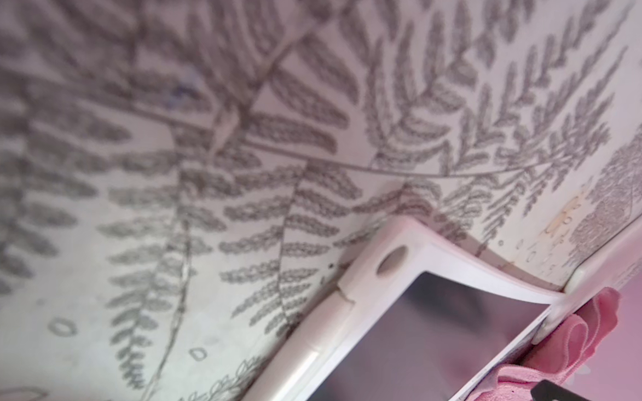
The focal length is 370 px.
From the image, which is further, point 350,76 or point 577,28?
point 577,28

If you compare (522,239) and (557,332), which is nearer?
(522,239)

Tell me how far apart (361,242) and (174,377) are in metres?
0.044

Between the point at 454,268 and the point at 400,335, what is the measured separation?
25mm

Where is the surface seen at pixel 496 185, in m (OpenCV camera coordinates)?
(0.043, -0.003, 0.095)

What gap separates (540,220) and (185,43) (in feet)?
0.426

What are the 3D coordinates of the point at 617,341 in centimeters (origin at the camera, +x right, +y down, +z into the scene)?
(46.6, 20.9, 57.4)

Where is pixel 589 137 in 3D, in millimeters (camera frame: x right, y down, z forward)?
(75, -16, 108)

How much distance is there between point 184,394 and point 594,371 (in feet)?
2.398

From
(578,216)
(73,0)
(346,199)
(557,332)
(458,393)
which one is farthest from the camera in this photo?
(557,332)

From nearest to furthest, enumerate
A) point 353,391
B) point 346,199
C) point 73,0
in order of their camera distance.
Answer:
point 73,0 → point 346,199 → point 353,391

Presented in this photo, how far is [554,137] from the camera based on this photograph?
0.096 metres

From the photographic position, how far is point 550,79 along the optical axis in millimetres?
79

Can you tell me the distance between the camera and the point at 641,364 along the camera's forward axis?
551 millimetres

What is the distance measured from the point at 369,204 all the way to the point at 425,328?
0.222ft

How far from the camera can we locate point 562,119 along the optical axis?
3.65 inches

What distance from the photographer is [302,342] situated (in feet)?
0.261

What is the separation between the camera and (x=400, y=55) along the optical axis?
0.175 feet

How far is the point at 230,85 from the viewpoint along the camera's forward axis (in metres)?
0.042

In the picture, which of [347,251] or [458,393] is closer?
[347,251]

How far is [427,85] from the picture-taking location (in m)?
0.060

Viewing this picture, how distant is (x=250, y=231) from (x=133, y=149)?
2.1 centimetres

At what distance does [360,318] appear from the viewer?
0.083 m
